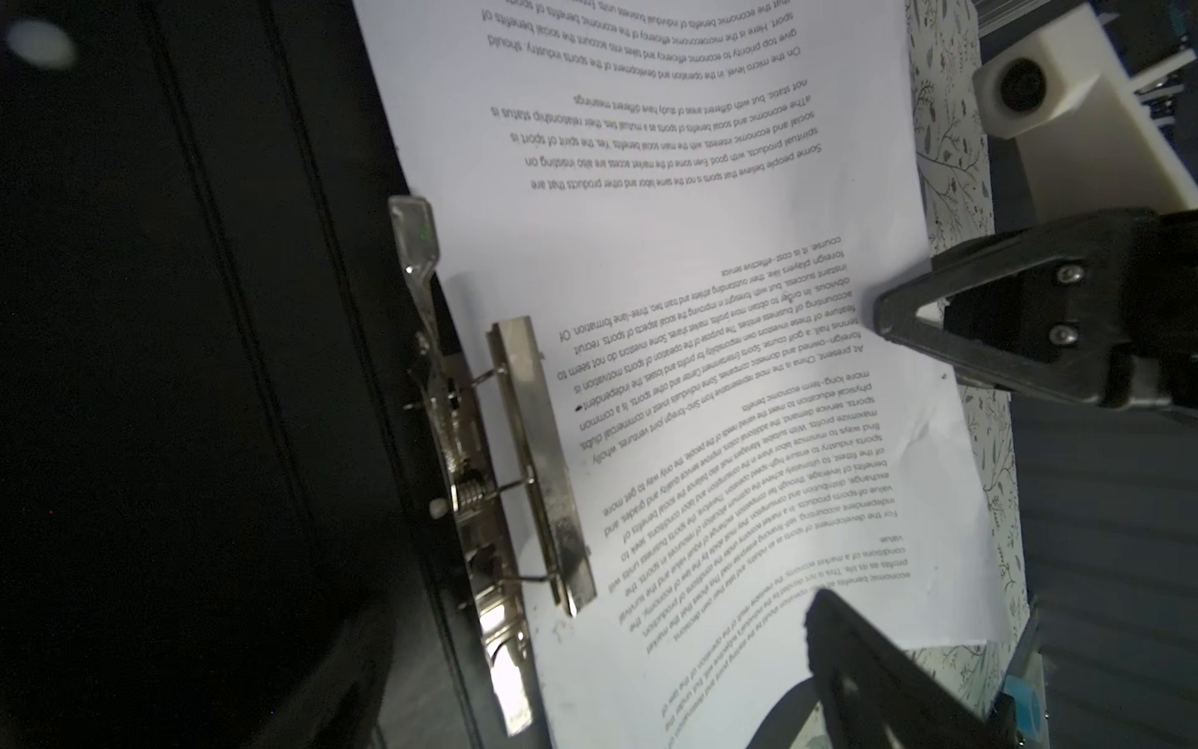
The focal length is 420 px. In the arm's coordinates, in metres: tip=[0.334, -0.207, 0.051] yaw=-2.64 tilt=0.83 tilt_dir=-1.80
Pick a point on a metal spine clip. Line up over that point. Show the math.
Metal spine clip: at (438, 370)
Spot straight below the gripper: (564, 598)
Error right in the image: about -0.029 m
Error up in the image: about 0.053 m
Image right, in the arm's axes = (cos(yaw), sin(yaw)) = (cos(-2.64), sin(-2.64)) = (-0.877, -0.481)
Image up, in the arm's axes = (-sin(yaw), cos(yaw)) = (0.481, -0.877)
Move = error right * image right + error up * image up = -0.029 * (-0.877, -0.481) + 0.053 * (0.481, -0.877) = (0.051, -0.033) m
Target = tip + move = (0.334, -0.207) + (0.051, -0.033) = (0.385, -0.240) m
Distance to move = sqrt(0.051^2 + (-0.033)^2) = 0.061 m
Lined up to begin with (within 0.02 m)? 0.061 >= 0.02, so no
